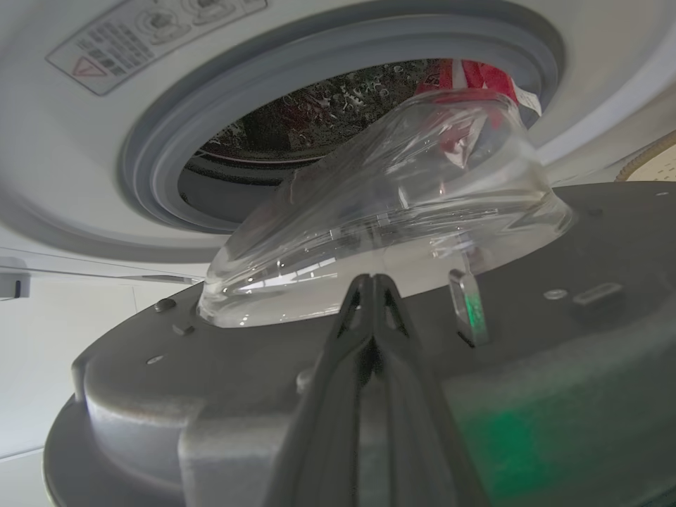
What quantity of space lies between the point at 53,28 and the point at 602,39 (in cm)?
22.9

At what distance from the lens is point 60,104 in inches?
5.96

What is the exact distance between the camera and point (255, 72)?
15.1 centimetres

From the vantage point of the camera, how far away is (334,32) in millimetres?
143

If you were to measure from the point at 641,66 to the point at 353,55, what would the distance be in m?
0.167

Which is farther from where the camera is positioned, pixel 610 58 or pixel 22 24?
pixel 610 58

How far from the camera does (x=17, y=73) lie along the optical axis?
0.131 meters

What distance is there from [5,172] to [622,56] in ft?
1.082

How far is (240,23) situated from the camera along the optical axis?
133 millimetres

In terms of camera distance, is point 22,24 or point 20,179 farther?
point 20,179

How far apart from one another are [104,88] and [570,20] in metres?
0.203

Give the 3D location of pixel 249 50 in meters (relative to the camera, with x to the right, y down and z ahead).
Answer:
(-0.035, -0.081, 0.144)

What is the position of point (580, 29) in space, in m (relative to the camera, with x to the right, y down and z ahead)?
(0.112, -0.104, 0.156)

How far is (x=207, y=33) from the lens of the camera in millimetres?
135

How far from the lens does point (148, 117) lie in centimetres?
16.8

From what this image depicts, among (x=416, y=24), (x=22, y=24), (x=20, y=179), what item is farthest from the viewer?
(x=20, y=179)

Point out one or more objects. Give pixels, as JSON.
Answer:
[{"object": "grey gasket", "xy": [148, 162]}, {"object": "perforated drum", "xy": [303, 105]}, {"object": "door", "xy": [613, 317]}, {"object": "glass bowl", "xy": [388, 212]}, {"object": "red clothes", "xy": [472, 74]}]

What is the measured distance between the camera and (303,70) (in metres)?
0.152
